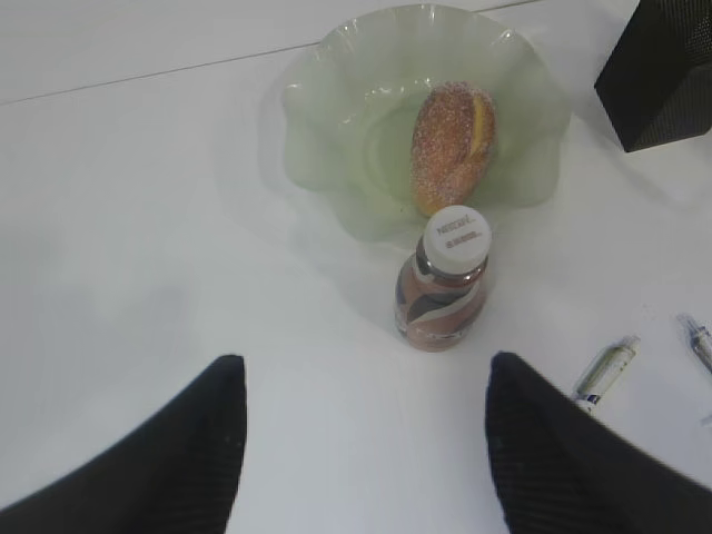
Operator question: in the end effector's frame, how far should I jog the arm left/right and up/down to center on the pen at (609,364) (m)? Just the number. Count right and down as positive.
(+0.174, +0.143)

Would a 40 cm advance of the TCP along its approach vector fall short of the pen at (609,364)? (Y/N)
N.

